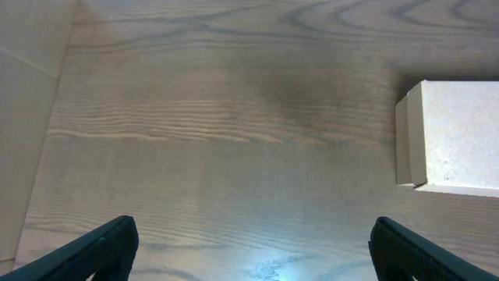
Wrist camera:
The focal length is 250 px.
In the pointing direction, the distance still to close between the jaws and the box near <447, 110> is 231 millimetres.
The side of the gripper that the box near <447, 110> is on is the right.
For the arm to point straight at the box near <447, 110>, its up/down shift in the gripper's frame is 33 millimetres down.
